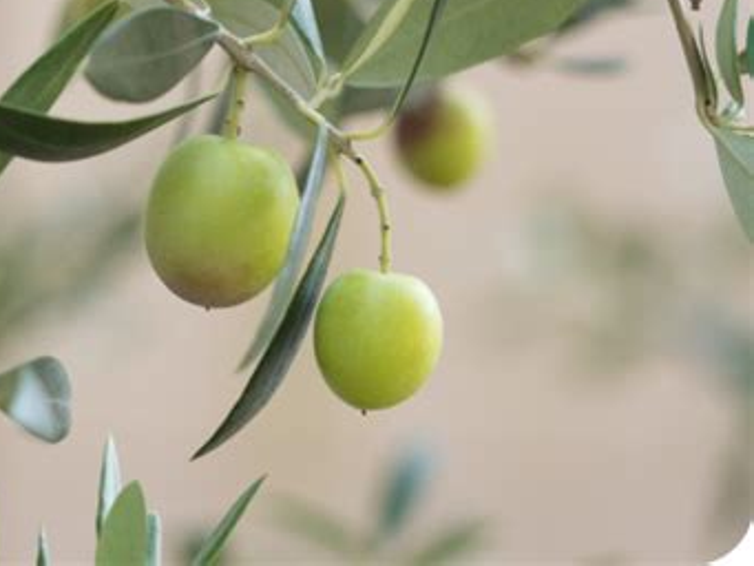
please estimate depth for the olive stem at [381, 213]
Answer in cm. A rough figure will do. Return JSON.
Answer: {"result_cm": 36}
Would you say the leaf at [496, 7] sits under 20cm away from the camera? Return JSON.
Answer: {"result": false}
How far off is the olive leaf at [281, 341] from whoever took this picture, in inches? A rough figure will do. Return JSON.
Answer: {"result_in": 14}
